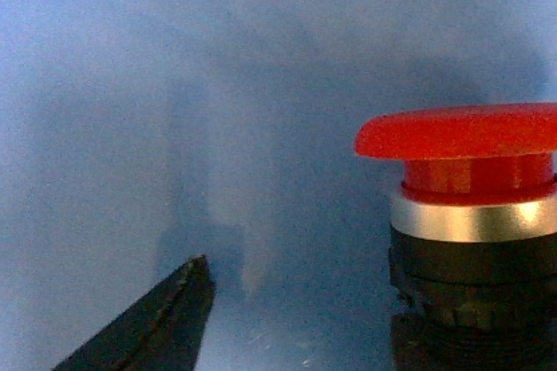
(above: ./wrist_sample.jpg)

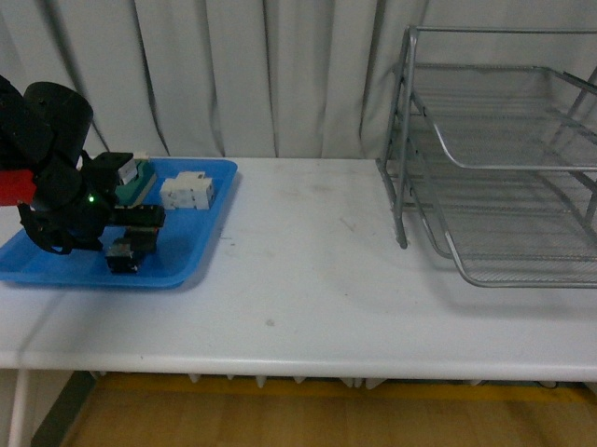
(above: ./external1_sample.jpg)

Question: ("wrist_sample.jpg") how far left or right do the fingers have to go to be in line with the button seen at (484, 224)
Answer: 0.9 centimetres right

